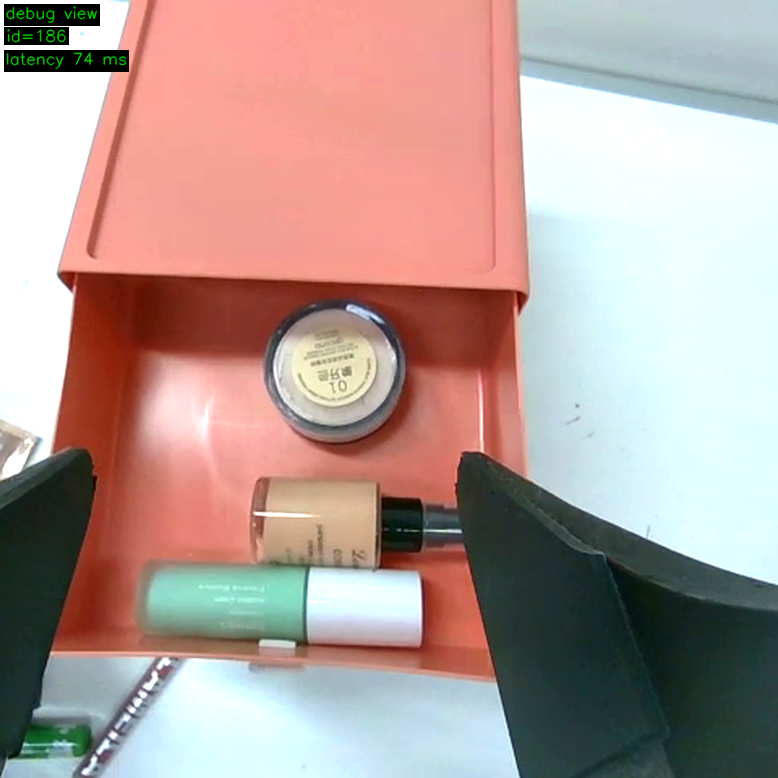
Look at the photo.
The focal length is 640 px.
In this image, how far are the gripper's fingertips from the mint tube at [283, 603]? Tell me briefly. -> 12.2 centimetres, roughly.
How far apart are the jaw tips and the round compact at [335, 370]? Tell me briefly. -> The round compact at [335, 370] is 13.3 centimetres away.
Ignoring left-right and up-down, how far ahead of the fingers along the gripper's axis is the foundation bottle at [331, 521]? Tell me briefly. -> Approx. 4.1 centimetres.
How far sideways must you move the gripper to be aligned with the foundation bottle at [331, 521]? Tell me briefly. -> Around 1.9 centimetres right.
